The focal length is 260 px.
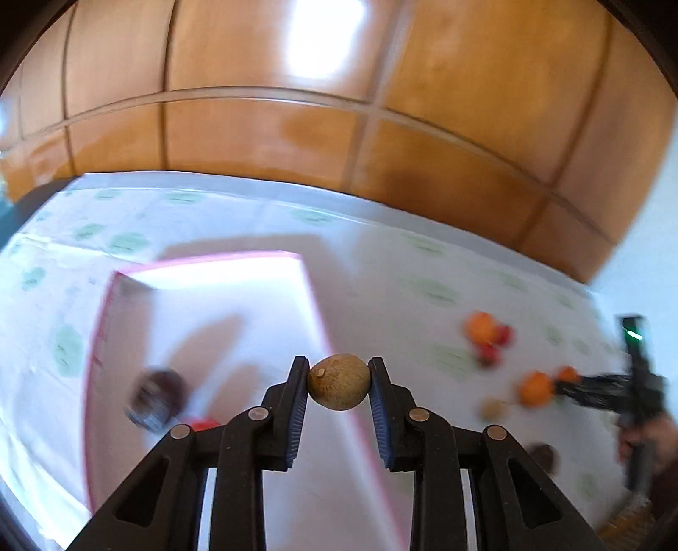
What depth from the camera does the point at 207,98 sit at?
30.7cm

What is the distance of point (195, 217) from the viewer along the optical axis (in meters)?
0.298

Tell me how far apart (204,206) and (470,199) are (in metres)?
0.449

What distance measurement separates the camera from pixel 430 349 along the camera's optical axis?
246 mm

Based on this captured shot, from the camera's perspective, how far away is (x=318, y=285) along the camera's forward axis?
10.53 inches

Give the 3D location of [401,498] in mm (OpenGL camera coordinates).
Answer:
(47, -149, -144)

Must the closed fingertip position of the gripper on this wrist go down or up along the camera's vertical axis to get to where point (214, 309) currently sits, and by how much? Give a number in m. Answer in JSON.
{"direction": "up", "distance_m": 0.022}

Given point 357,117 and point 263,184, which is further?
point 263,184

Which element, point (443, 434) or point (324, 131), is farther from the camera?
point (324, 131)

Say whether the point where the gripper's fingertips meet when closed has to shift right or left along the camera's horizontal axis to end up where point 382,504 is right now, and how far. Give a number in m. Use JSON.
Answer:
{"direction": "right", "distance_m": 0.031}

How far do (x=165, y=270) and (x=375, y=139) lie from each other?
0.356m

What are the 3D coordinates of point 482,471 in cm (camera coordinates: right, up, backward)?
(4.2, -5.0, -5.3)

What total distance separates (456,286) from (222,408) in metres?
0.307

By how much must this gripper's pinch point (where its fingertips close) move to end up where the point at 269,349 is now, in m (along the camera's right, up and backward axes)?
(-0.054, -0.008, -0.072)

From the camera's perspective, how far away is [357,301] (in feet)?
0.869

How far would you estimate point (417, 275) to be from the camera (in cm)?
31.9

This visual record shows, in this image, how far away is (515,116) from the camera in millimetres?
281

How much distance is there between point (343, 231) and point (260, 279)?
0.145 metres

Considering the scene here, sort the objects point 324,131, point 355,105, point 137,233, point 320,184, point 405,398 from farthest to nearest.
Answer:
point 320,184
point 324,131
point 355,105
point 137,233
point 405,398

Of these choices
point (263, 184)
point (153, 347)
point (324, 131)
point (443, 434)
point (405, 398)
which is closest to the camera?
point (443, 434)

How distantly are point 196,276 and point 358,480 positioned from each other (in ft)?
0.714

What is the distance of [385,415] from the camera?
7.6cm

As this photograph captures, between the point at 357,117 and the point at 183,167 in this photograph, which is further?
the point at 183,167

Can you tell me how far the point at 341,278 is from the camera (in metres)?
0.282

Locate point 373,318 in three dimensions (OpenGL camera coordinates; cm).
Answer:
(3.6, -2.3, -25.5)

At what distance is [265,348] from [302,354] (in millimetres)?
31

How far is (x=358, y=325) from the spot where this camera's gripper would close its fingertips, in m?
0.117
